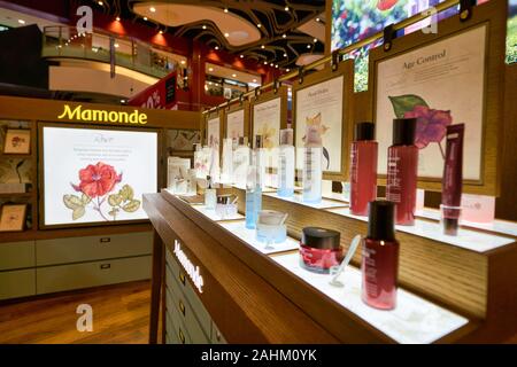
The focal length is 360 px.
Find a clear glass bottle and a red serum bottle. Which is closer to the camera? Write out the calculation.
Clear glass bottle: at (286, 164), depth ≈ 82.6 cm
Red serum bottle: at (380, 257), depth ≈ 44.4 cm
Comparison: 44.4 < 82.6
Closer to the camera: red serum bottle
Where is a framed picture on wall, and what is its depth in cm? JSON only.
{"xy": [325, 117], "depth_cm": 76.7}
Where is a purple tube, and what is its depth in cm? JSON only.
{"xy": [453, 179], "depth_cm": 48.8}
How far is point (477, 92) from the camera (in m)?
0.503
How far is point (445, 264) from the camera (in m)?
0.452
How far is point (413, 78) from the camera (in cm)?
59.1
